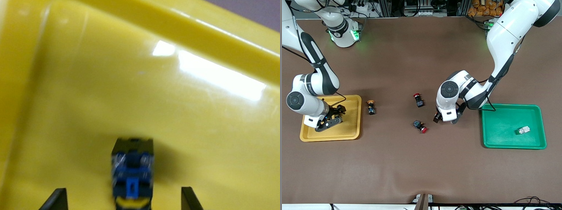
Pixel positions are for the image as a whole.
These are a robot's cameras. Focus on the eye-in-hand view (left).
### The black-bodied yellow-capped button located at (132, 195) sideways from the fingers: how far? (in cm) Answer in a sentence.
I'd say 0.7 cm right.

